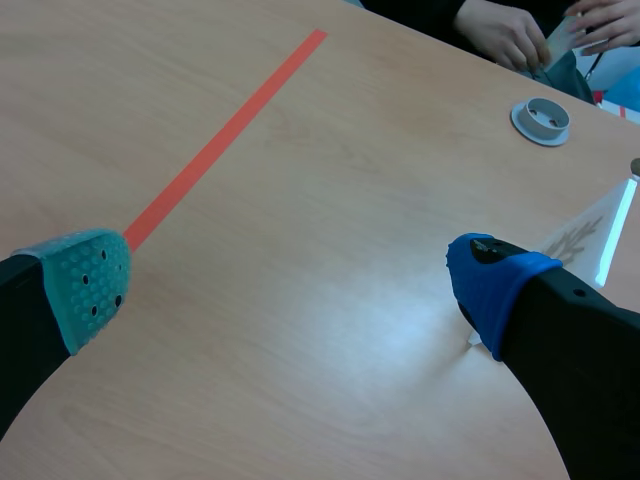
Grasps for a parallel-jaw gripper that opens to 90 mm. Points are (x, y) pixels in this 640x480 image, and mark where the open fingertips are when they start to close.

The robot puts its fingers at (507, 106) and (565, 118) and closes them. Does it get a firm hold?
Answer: Yes

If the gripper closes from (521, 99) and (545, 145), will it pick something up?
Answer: Yes

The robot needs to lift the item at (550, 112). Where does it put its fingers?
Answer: [[509, 102], [568, 139]]

